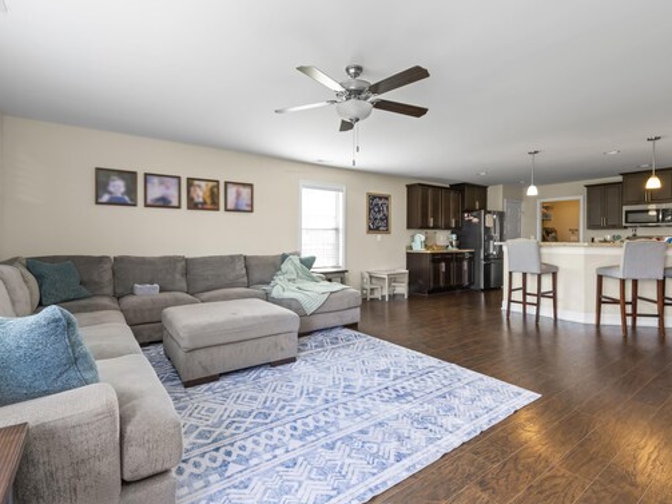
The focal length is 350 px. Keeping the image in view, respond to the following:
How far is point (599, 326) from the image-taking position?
435 cm

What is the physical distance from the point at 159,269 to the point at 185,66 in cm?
252

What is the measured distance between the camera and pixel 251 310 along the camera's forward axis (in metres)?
3.07

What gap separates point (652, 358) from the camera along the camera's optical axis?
3292mm

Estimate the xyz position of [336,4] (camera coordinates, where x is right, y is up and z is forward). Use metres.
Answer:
(0.00, 1.36, 1.89)

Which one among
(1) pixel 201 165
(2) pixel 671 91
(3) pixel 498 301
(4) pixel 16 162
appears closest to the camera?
(2) pixel 671 91

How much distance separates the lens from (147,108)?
338cm

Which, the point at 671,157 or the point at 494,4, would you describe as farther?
the point at 671,157

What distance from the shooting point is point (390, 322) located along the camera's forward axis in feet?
15.3

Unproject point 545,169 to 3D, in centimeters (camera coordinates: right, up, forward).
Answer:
(371, 148, 632)

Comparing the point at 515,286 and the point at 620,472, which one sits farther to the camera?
the point at 515,286

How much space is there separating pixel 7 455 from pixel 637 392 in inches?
138

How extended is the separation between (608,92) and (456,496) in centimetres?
344

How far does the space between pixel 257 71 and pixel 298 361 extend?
96.7 inches

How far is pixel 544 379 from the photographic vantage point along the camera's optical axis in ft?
9.34

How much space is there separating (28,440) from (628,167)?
8.11m

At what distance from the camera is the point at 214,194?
16.2ft

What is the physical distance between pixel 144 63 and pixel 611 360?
4615mm

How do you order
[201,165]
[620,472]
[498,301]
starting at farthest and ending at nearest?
[498,301] > [201,165] > [620,472]

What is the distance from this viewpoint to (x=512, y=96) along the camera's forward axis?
3.20 meters

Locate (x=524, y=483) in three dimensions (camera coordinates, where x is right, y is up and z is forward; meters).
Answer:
(0.87, -1.07, 1.67)

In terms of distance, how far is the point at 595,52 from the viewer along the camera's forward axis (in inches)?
96.4

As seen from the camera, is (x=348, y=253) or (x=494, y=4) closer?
(x=494, y=4)
